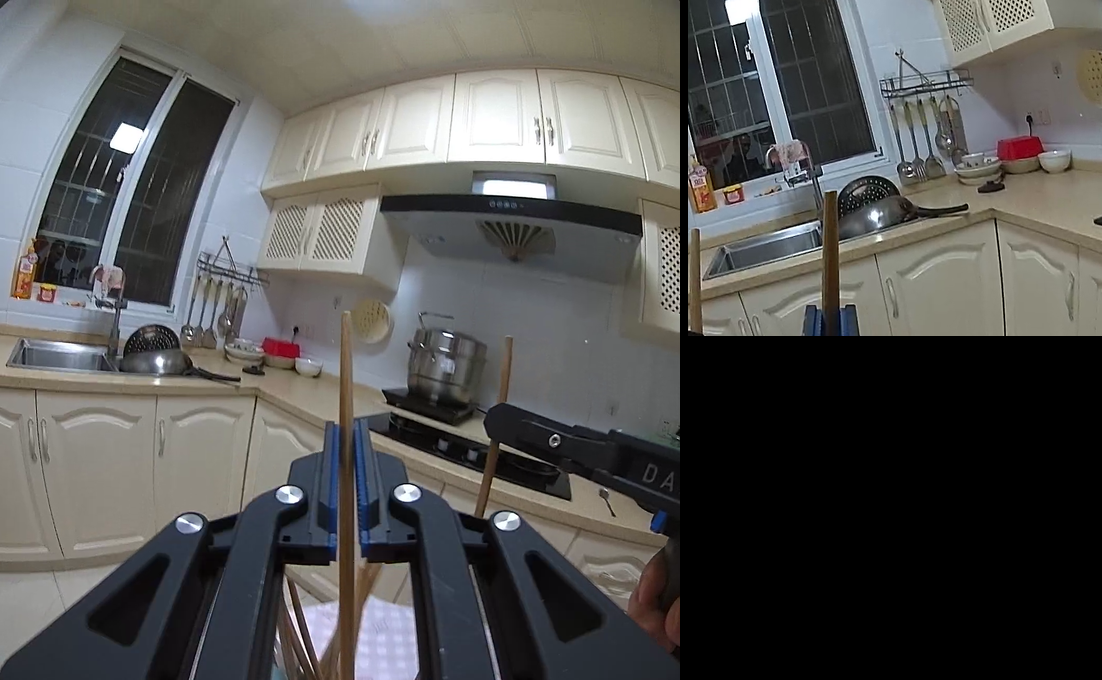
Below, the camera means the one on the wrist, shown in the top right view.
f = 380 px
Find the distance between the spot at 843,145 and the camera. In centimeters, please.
179.0 cm
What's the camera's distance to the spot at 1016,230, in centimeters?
115.6 cm
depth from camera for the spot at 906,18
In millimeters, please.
1756 mm
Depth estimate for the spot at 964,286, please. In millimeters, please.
1249 mm
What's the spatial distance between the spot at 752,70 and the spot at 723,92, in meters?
0.164 m
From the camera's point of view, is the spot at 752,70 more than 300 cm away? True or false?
false
